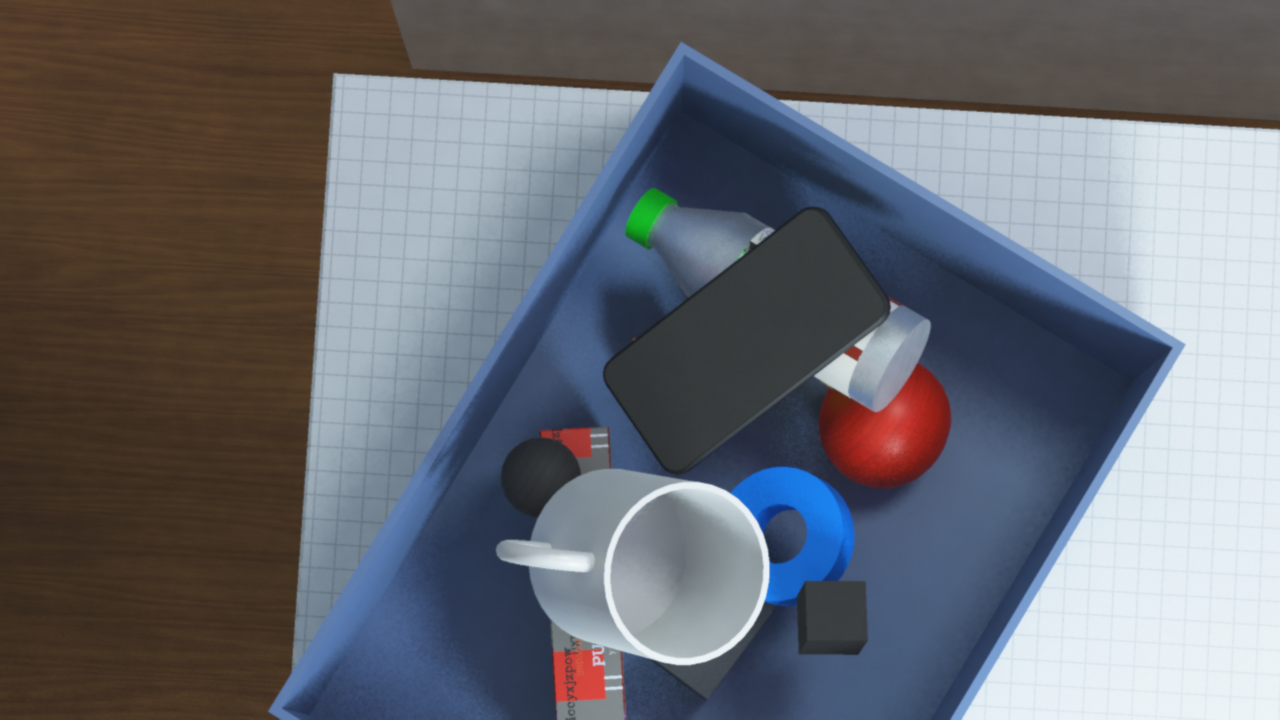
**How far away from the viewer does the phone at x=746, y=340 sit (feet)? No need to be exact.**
About 7 feet from the camera.

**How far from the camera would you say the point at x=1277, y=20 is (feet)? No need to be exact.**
Estimated at 9 feet.

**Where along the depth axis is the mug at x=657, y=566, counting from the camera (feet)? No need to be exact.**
About 7 feet.

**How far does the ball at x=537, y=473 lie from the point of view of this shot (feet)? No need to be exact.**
Estimated at 7 feet.

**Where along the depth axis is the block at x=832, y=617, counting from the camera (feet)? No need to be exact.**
I'd say 7 feet.

